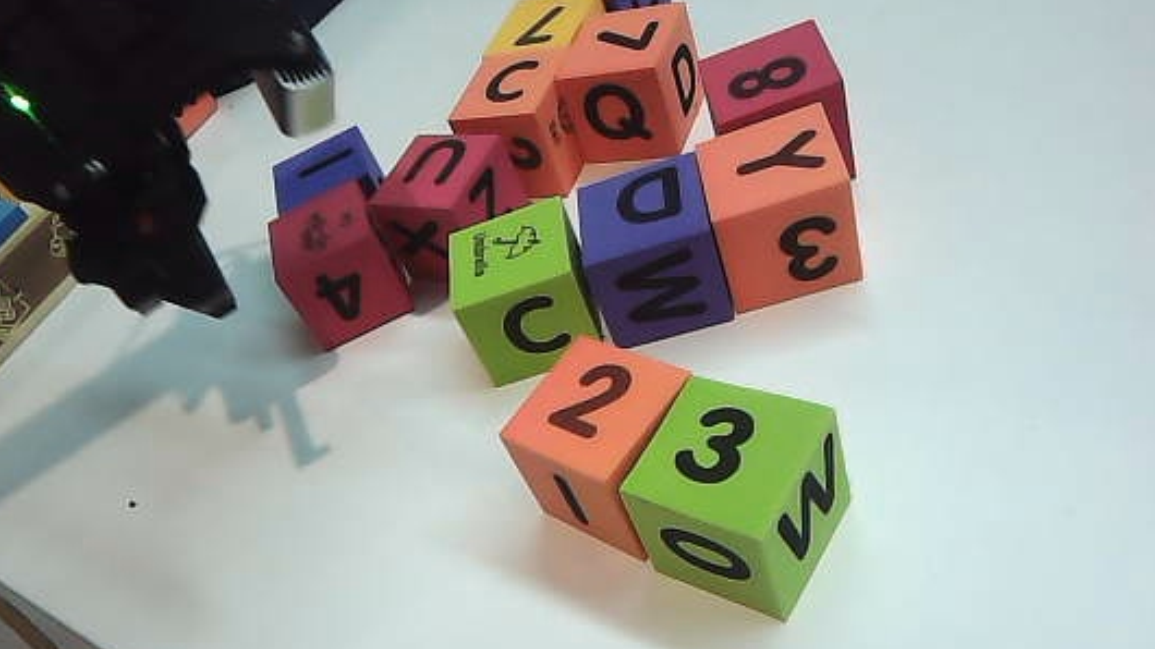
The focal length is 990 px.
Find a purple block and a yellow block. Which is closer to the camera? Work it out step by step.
Purple block: at (652, 262), depth ≈ 38.0 cm
Yellow block: at (541, 22), depth ≈ 50.7 cm
Depths: 38.0 < 50.7
Closer to the camera: purple block
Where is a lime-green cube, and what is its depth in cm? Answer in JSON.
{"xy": [735, 495], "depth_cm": 29.5}
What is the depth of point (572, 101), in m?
0.479
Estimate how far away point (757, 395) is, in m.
0.313
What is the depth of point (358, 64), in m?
0.673
